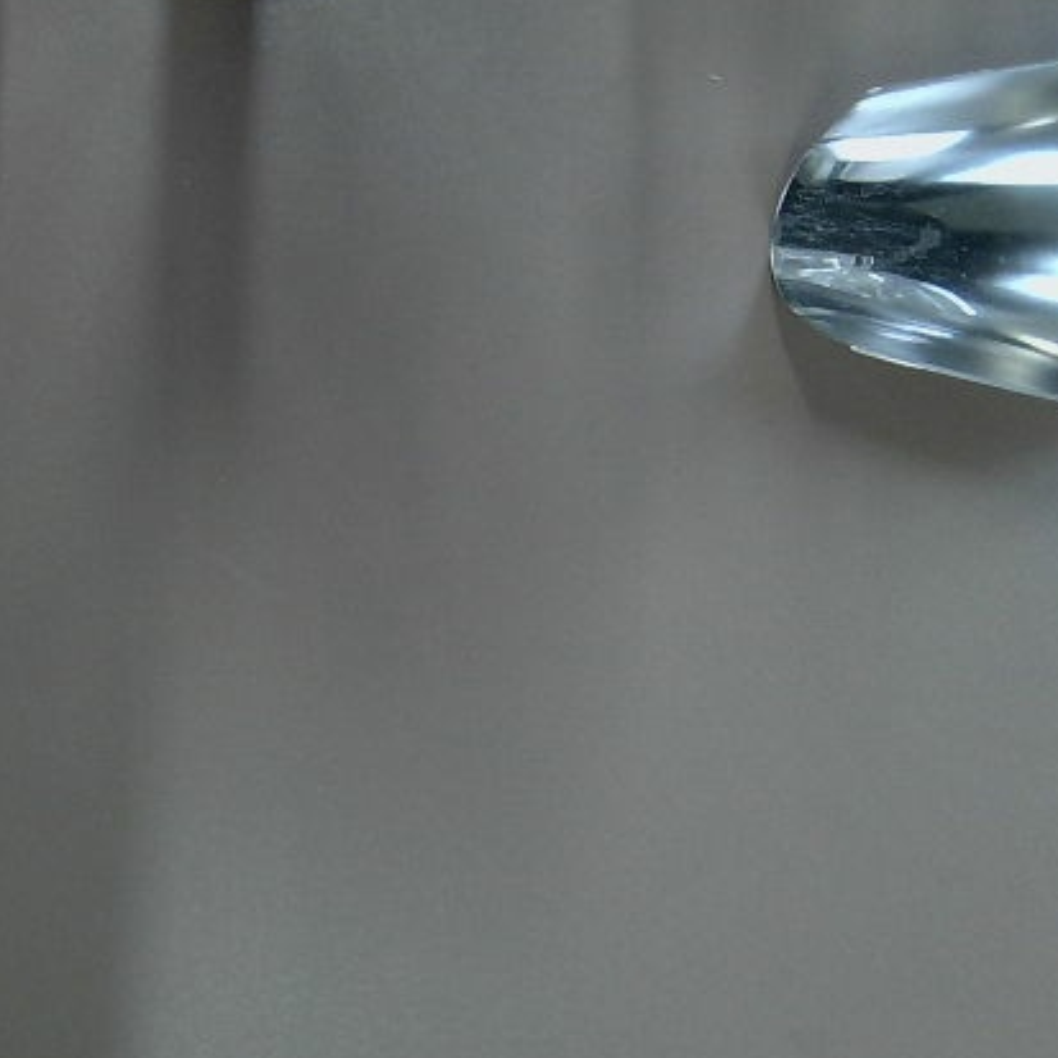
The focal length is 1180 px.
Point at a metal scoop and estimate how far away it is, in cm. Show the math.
Location: (1000, 247)
Edge pixels: (974, 73), (974, 380)
Size in the image = 380 - 73 = 307 px
Actual size ≈ 8.0 cm
Depth = focal length · actual size / size in the image = 1180 · 8.0 / 307 = 30.7 cm
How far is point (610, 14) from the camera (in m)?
0.326
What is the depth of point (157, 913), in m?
0.305
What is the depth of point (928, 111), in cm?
30.6
